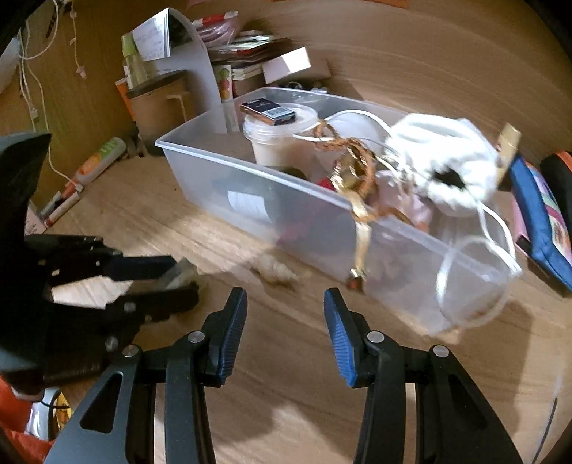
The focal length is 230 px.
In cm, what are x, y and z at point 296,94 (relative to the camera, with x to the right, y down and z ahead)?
(1.2, -15.7, 22.4)

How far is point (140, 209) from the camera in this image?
0.213 m

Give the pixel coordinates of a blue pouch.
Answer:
[543,219]

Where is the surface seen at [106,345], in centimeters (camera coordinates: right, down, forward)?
(-8.1, 5.0, 6.8)

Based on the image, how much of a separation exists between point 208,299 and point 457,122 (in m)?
0.202

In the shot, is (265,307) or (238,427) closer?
(238,427)

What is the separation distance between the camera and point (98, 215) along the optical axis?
0.703ft

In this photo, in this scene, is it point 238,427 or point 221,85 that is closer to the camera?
point 238,427

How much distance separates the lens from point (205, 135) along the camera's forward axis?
199 millimetres

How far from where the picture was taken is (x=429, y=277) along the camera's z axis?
9.3cm

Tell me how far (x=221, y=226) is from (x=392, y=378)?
171 millimetres

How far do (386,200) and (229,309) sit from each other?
0.117 meters

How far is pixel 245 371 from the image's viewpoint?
115mm

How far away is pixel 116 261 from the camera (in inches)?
4.76

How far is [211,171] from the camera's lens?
143 millimetres

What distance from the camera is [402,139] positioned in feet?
0.430

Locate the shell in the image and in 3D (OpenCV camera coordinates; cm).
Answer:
(276, 270), at (-0.6, 2.6, 15.1)

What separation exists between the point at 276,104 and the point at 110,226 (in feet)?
0.725

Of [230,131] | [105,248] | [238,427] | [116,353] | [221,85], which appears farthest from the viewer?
[221,85]
